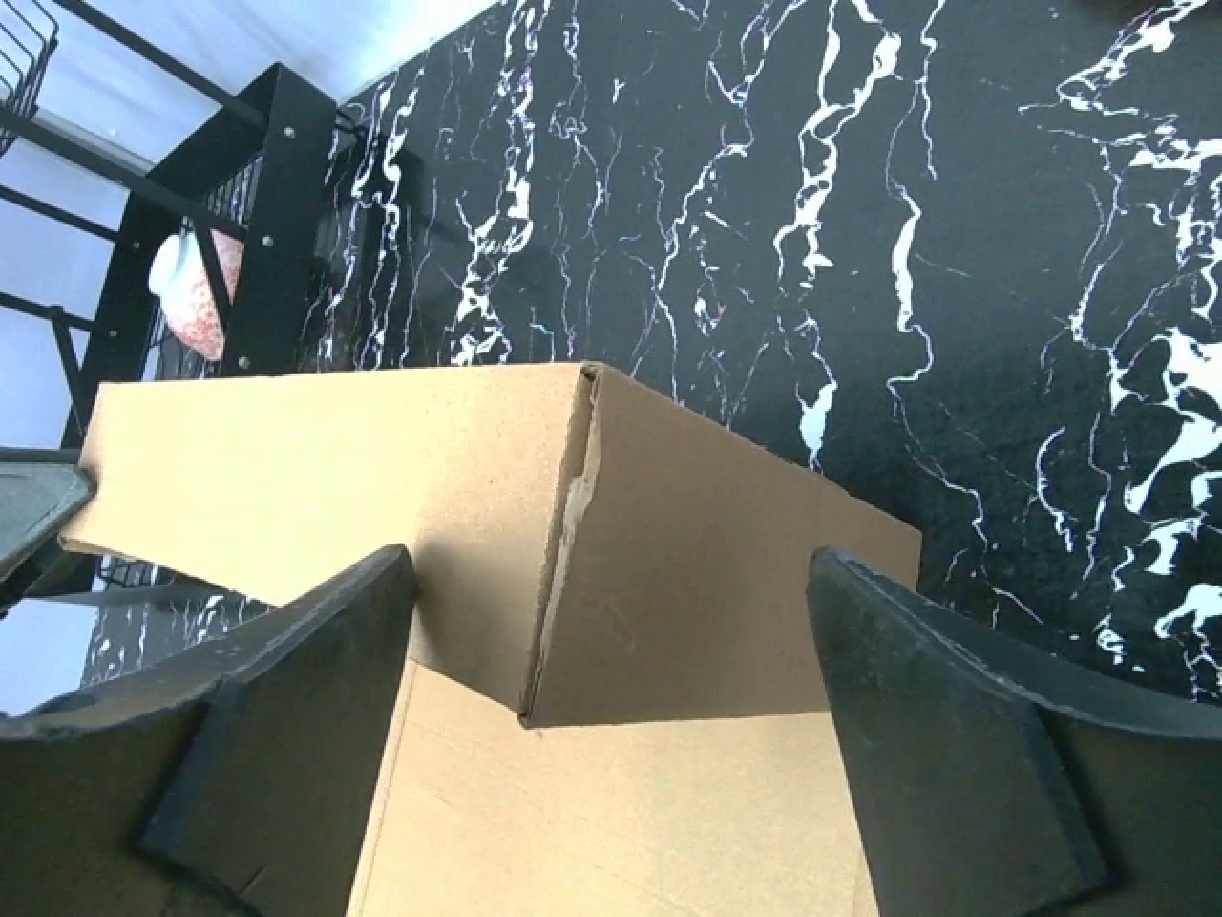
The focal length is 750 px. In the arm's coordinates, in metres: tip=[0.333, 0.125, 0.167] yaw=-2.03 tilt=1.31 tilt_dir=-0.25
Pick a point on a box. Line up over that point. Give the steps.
Box: at (613, 553)
Spot straight below the gripper: (609, 564)
Offset right in the picture ≈ 0.007 m
Offset up in the picture ≈ -0.001 m
Picture right, in the arm's axes = (cos(yaw), sin(yaw)) = (cos(-2.03), sin(-2.03)) = (-0.443, -0.896)
Picture up, in the arm's axes = (-sin(yaw), cos(yaw)) = (0.896, -0.443)
Move = offset right · picture right + offset up · picture up = 0.007 · (-0.443, -0.896) + (-0.001) · (0.896, -0.443) = (-0.004, -0.006) m
Target = tip + move = (0.333, 0.125) + (-0.004, -0.006) = (0.329, 0.119) m
Distance to move = √((-0.004)² + (-0.006)²) = 0.007 m
Already lined up (within 0.02 m)? 0.007 < 0.02, so yes
